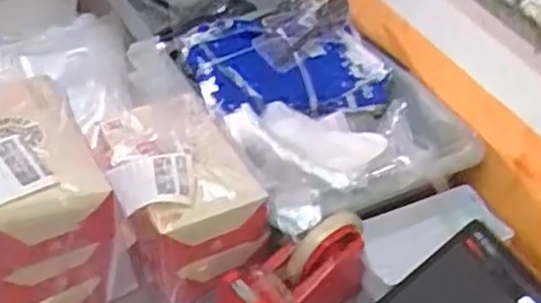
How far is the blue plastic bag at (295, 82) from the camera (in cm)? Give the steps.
Endpoints: (180, 66), (389, 68)
Actual span ≈ 25.3 cm
Span in the image = √((389 - 180)² + (68 - 66)²) = 209 px
Focal length ≈ 730 px
Distance from the camera = focal length × actual span / span in the image = 730 × 25.3 / 209 = 88.4 cm
